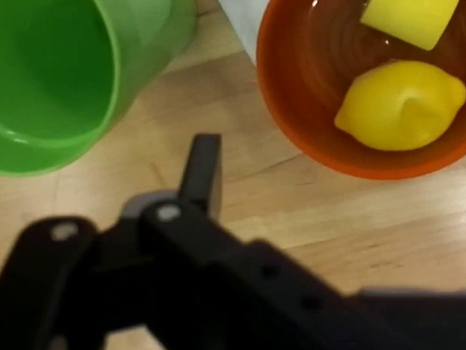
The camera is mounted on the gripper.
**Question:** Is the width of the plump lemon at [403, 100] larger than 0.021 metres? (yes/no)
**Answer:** yes

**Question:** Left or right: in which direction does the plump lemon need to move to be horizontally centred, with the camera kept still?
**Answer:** left

